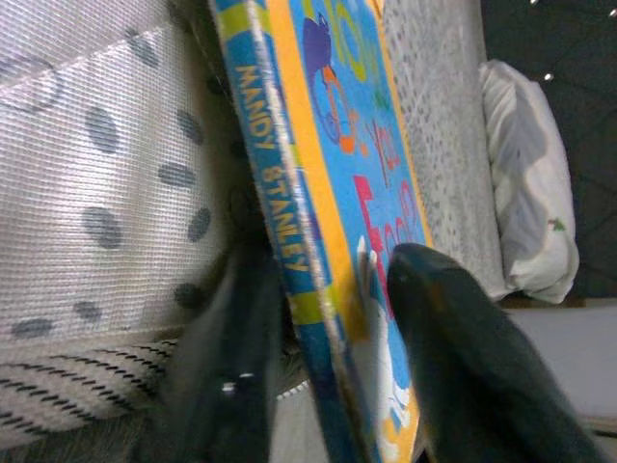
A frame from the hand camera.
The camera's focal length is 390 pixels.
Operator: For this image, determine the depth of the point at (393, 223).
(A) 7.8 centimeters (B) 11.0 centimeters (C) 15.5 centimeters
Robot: C
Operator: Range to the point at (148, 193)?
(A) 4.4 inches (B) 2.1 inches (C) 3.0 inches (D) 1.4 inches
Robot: C
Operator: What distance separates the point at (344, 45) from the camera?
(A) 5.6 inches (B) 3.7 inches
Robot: A
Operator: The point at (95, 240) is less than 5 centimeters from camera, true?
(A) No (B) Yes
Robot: A
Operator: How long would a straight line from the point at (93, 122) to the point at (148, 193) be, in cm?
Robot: 1.6 centimeters
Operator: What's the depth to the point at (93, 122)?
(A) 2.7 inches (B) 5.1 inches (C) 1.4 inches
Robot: A
